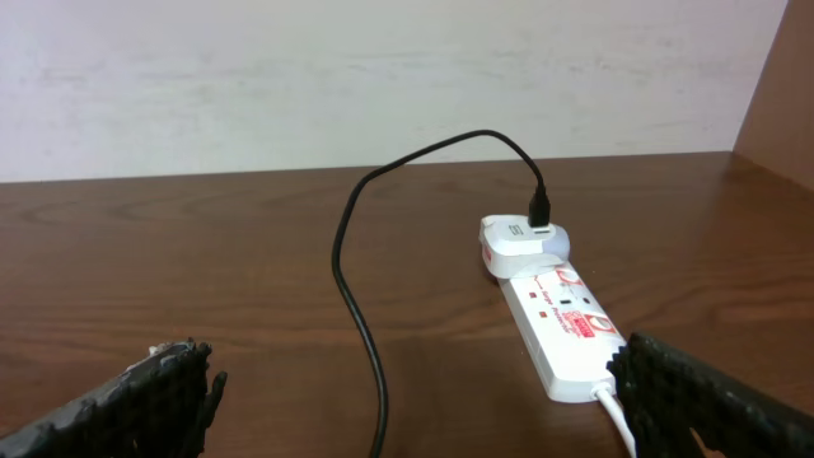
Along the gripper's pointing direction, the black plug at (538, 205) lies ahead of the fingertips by 24.8 cm.
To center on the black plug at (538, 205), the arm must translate right.
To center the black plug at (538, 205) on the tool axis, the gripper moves 11.1 cm to the right and 5.4 cm down.
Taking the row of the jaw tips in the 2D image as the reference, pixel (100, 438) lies below it.
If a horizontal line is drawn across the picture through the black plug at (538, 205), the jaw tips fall below it.
